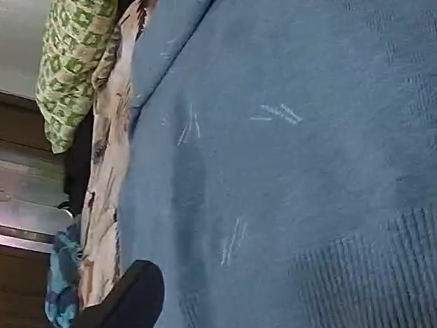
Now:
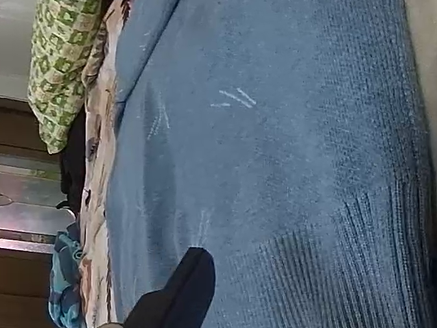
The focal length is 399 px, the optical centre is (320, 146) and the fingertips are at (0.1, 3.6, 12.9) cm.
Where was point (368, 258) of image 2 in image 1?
[422, 263]
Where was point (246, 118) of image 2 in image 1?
[292, 133]
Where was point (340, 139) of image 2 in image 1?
[402, 157]
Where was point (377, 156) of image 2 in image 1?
[436, 173]
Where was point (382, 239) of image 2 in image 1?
out of view
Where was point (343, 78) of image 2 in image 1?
[407, 104]
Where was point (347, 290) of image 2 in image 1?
[399, 292]
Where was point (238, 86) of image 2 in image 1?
[284, 102]
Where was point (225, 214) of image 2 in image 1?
[267, 221]
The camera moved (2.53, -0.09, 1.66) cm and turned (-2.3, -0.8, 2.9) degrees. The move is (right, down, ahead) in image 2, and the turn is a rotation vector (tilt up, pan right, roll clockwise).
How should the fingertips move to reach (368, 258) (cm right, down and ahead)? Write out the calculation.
Same point in image 1: (422, 263)
Lens distortion: too large to triangulate
Depth by eye ≈ 11.9 cm
Right of the camera = (x - centre x) · depth / focal length = (368 - 320) · 11.9 / 399 = 1.4 cm
Down from the camera = (y - centre y) · depth / focal length = (258 - 146) · 11.9 / 399 = 3.3 cm
Offset = (right, down, depth) - fingertips = (1.4, 3.3, 11.9) - (0.1, 3.6, 12.9) = (1.3, -0.3, -1.0) cm
If I closed now, would that point be between the fingertips? yes
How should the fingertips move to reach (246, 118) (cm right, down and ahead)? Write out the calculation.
Same point in image 1: (292, 133)
Lens distortion: small
Corrected for the turn = (292, 133) rotated by (2.3, 0.8, -2.9) degrees = (297, 118)
Parallax in x = 297 - 246 = 51 px
Pixels from centre = 297 - 320 = -23 px
Depth = (focal length · move right - pixels from centre · move ahead) / parallax = (399 · 2.53 - (-23) · 1.66) / 51 = (1009.47 - (-38.18)) / 51 = 1047.65 / 51 = 20.5 cm
Right of the camera = (x - centre x) · depth / focal length = (246 - 320) · 20.5 / 399 = -3.8 cm
Down from the camera = (y - centre y) · depth / focal length = (118 - 146) · 20.5 / 399 = -1.4 cm
Offset = (right, down, depth) - fingertips = (-3.8, -1.4, 20.5) - (0.1, 3.6, 12.9) = (-3.9, -5.0, 7.6) cm
If I closed now, would that point be between the fingertips? no
